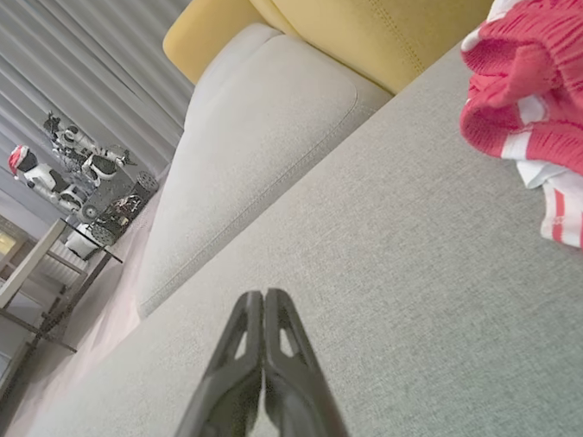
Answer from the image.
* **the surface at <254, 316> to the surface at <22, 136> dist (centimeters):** 430.5
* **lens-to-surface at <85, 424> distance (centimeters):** 41.9
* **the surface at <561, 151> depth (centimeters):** 18.7
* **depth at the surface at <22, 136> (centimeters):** 362.8
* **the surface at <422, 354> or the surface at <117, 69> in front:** surface at <422, 354>
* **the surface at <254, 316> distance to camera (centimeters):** 9.1
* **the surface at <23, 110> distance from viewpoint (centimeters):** 355.4
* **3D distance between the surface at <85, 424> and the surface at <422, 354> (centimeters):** 39.2
